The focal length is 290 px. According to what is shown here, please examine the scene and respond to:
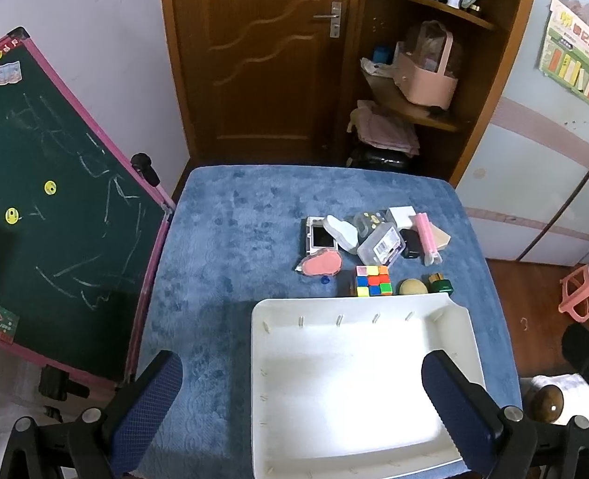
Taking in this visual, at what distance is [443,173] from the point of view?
0.975 metres

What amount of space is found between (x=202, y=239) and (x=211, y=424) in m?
0.330

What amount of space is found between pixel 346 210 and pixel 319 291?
0.197m

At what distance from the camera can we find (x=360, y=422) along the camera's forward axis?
34.0 centimetres

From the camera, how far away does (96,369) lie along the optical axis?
0.419 metres

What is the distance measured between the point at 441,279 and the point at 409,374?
18.3 centimetres

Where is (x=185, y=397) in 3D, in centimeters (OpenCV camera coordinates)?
(-16.3, 22.7, 35.3)

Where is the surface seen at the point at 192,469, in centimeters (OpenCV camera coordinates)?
(-14.6, 31.5, 28.6)

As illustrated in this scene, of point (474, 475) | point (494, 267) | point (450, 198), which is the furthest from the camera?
point (494, 267)

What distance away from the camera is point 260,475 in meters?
0.245

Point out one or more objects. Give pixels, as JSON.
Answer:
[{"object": "green chalkboard", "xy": [23, 192]}]

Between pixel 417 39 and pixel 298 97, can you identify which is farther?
pixel 298 97

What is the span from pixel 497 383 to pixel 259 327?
16.70 inches

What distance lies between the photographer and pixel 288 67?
1.233 m

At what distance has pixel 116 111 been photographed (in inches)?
32.80

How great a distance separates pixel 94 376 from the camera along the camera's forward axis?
1.331ft

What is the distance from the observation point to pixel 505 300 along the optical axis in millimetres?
1206

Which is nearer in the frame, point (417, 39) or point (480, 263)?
point (480, 263)
